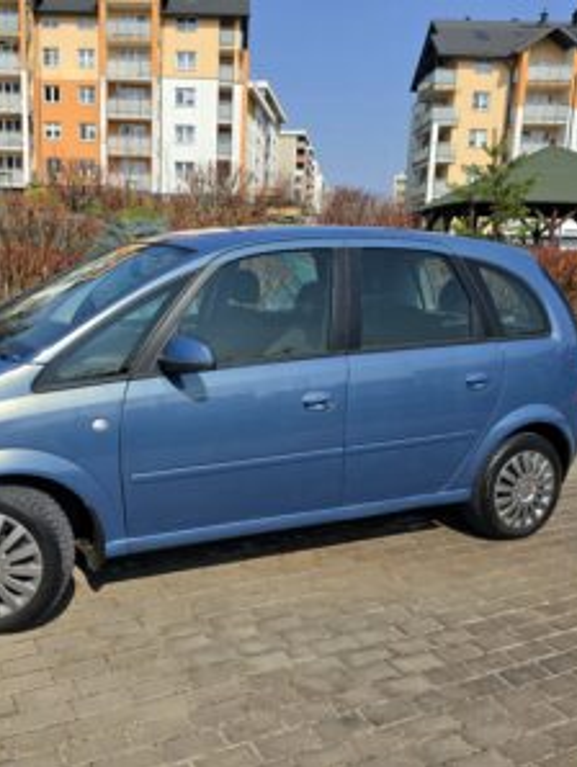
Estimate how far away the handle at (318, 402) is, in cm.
296.1
